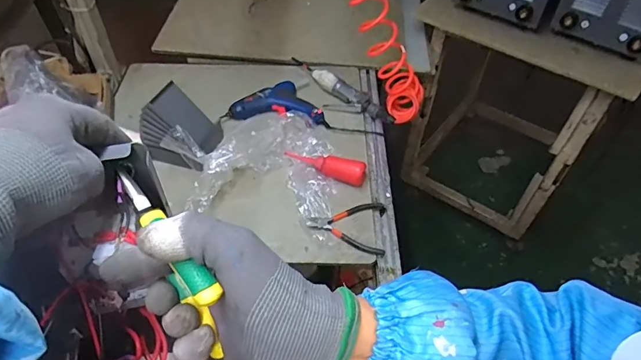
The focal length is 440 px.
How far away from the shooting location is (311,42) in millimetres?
1388

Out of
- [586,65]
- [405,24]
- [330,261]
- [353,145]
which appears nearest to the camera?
[330,261]

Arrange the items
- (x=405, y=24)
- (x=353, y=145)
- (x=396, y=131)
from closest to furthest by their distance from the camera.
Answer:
(x=353, y=145) < (x=405, y=24) < (x=396, y=131)

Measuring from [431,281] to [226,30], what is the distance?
1271mm

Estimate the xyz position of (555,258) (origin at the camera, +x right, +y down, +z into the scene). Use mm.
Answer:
(949, 319, 1797)

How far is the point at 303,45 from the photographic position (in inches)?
54.36

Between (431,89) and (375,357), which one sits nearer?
(375,357)

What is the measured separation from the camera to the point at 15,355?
19.4 centimetres

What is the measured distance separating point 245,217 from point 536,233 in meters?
1.381

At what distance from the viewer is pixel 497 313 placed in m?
0.282

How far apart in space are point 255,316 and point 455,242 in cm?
173.4

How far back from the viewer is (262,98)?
3.509ft

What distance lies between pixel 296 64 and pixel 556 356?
1.032 meters

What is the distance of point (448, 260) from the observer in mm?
1824

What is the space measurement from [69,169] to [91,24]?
0.926 meters

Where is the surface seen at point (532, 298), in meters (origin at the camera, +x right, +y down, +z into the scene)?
(0.146, 0.082, 0.306)

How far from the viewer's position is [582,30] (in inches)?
50.28

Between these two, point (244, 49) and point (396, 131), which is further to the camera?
point (396, 131)

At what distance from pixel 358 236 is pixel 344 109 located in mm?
374

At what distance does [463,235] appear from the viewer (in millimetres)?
1857

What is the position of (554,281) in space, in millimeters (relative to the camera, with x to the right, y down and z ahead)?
(966, 420, 1832)

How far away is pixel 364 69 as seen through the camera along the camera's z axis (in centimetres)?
123.6

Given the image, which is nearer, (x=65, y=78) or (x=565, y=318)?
(x=565, y=318)
